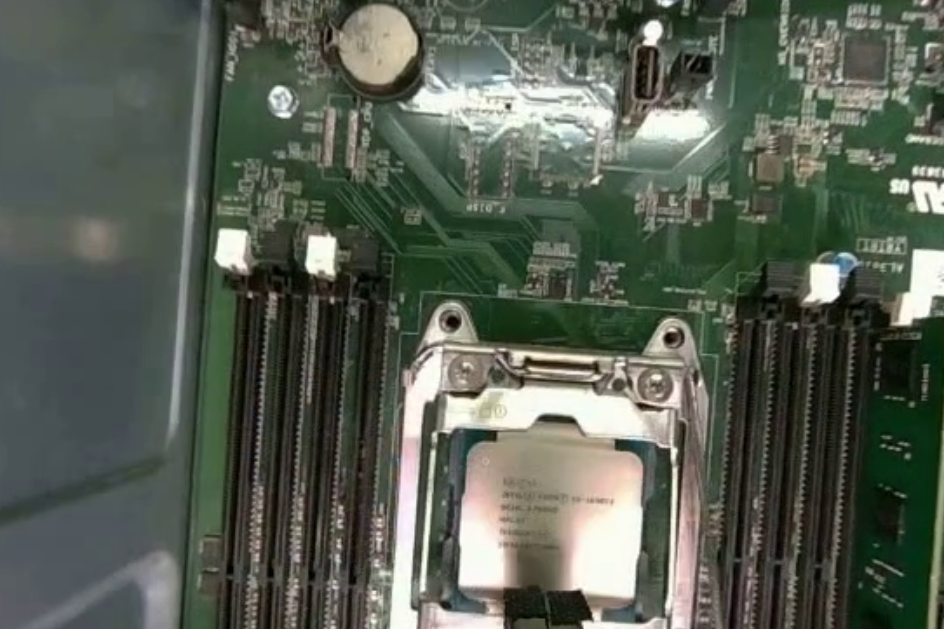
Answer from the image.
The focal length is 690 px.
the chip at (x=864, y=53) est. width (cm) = 1.1
